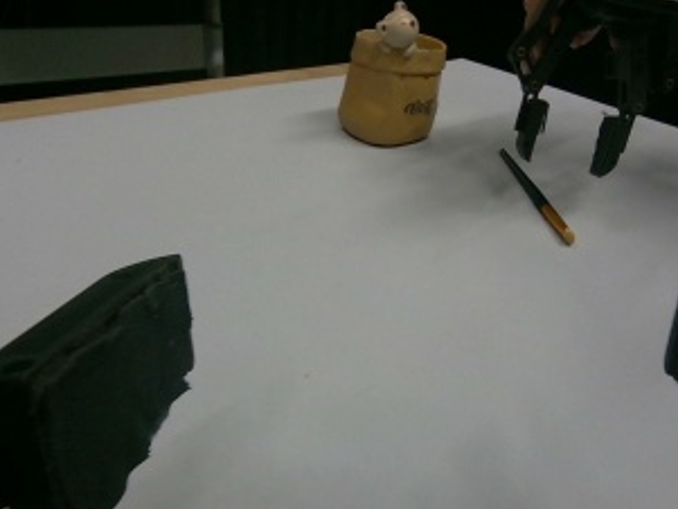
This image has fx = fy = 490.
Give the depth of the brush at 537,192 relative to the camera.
Approximately 35.1 cm.
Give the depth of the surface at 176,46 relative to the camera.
Approximately 156.4 cm.
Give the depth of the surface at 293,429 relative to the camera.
Approximately 17.8 cm.
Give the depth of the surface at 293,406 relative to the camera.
Approximately 18.6 cm.
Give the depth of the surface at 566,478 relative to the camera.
Approximately 16.9 cm.
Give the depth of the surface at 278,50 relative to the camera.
Approximately 177.0 cm.
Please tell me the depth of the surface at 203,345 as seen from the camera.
Approximately 20.8 cm.
